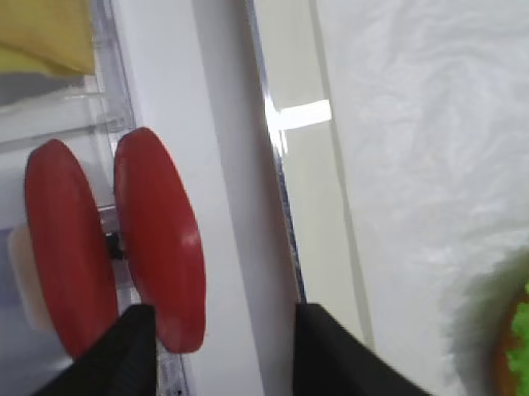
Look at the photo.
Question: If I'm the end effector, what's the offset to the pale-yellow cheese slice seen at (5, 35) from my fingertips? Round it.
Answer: Left: 7 cm / up: 7 cm / forward: 7 cm

